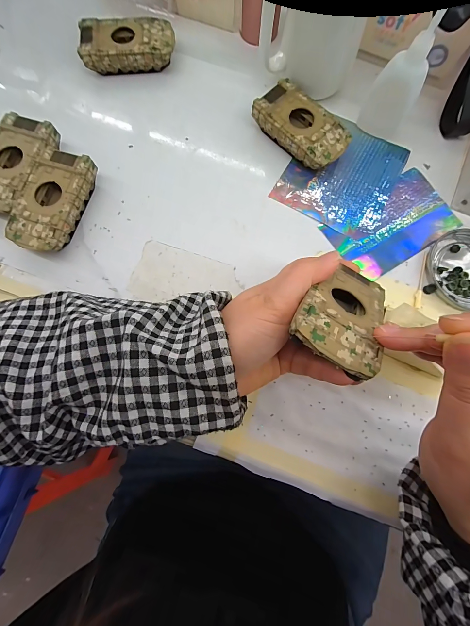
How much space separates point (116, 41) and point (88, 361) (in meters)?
0.349

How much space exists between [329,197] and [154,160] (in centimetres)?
18.3

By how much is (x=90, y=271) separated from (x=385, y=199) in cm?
29.8

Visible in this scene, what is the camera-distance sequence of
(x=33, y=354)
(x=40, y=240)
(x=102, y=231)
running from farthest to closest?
(x=102, y=231) → (x=40, y=240) → (x=33, y=354)

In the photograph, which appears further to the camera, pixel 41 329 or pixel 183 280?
pixel 183 280

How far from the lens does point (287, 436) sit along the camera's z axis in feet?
0.750

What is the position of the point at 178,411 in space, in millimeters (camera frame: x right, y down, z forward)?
(-32, 55, 153)

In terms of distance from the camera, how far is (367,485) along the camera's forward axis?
22.0 cm

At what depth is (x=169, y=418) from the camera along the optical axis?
15.4 cm

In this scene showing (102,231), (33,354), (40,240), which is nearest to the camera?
(33,354)

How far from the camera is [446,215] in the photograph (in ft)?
0.892

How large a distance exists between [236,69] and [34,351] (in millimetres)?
350

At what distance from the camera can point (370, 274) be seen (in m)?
0.258

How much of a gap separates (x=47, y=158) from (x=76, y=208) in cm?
5.5

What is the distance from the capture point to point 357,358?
139mm

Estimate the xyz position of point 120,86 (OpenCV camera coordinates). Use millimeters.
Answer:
(-130, -257, 309)

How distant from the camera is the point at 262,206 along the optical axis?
10.71 inches

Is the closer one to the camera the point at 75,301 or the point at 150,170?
the point at 75,301

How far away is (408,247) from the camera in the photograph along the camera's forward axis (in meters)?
0.264

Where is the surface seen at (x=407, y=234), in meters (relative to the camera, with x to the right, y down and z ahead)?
(0.167, -0.076, 0.265)

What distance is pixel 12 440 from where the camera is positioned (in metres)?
0.182

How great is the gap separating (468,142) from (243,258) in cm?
27.2
